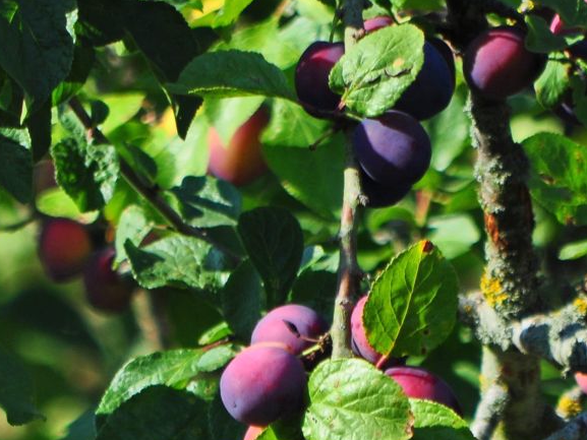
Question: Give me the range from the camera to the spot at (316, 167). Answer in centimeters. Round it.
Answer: 100 centimeters

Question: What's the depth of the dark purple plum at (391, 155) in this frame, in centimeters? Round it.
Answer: 77 centimeters

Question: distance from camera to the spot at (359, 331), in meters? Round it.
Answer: 0.75 meters

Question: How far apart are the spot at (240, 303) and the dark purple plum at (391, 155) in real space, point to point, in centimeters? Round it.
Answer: 8 centimeters

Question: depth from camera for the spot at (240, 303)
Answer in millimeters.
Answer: 816 millimeters

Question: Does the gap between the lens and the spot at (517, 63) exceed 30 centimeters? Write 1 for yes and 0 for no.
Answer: 1

